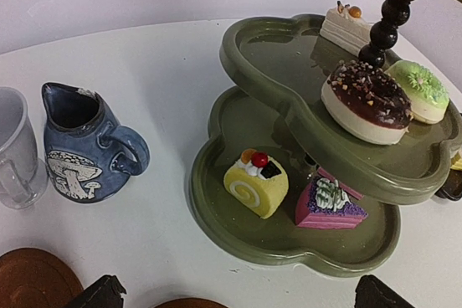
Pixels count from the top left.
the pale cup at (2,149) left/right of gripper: left
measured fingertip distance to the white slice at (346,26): 266 millimetres
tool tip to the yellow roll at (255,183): 161 millimetres
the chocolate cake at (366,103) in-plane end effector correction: 78 millimetres right, then 42 millimetres up
